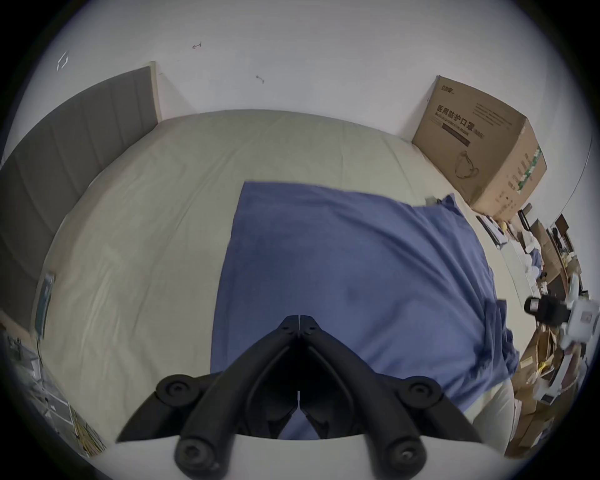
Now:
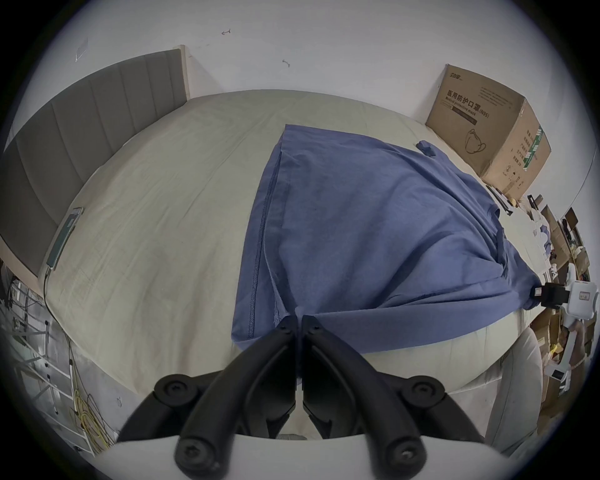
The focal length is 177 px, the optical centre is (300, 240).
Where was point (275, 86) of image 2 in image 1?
[248, 106]
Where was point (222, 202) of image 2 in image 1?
[163, 316]
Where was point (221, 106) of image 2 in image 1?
[183, 138]
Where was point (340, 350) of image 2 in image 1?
on the gripper
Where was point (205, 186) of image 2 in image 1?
[147, 288]
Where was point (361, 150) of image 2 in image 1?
[328, 217]
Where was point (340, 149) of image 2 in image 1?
[300, 221]
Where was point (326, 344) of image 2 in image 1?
on the gripper
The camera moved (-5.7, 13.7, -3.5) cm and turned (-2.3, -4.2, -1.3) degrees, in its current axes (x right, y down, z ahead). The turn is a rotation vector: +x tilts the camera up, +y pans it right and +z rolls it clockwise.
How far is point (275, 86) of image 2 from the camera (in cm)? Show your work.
Match in image 1: (248, 106)
Lens distortion: too large to triangulate
Estimated depth ≈ 72.5 cm
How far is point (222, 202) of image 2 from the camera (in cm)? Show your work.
Match in image 1: (163, 316)
Lens distortion: too large to triangulate
Estimated depth ≈ 21.9 cm
